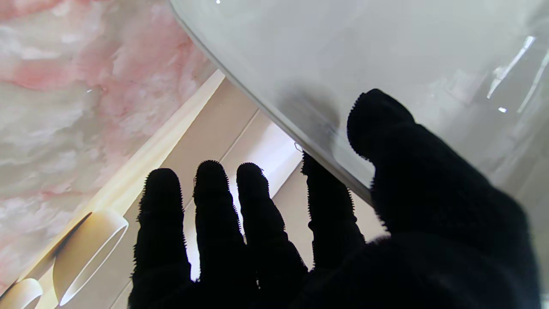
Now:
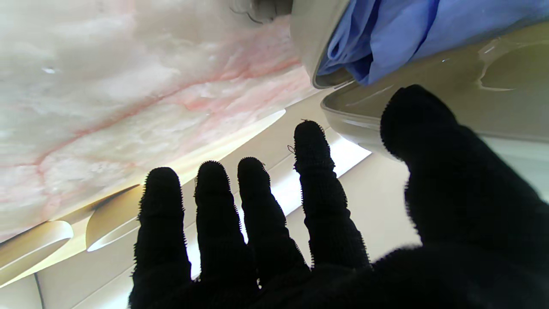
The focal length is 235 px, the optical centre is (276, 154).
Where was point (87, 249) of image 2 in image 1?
[59, 303]
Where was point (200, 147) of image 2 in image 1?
[142, 143]
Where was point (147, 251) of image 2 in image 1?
on the gripper
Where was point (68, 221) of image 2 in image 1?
[35, 277]
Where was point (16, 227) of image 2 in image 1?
out of view
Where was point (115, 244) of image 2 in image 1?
[84, 289]
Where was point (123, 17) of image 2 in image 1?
out of view
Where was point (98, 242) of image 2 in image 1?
[68, 292]
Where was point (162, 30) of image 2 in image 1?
out of view
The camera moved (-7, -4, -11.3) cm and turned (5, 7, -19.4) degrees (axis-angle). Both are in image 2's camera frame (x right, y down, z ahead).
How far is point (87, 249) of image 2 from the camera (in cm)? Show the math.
Match in image 1: (59, 303)
Lens distortion: too large to triangulate
Depth by eye ≈ 34.9 cm
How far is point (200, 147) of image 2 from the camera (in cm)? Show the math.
Match in image 1: (142, 143)
Lens distortion: small
Corrected for the turn = (142, 143) rotated by (-5, -7, 19.4) degrees = (112, 111)
Shift in x = 112 - 200 = -88 px
Pixels from centre = 112 - 276 = -164 px
Depth = (focal length * move right - pixels from centre * move ahead) / shift = (235 * (-7) - (-164) * (-11.3)) / (-88) = (-1645 - 1853.2) / (-88) = -3498.2 / (-88) = 39.8 cm
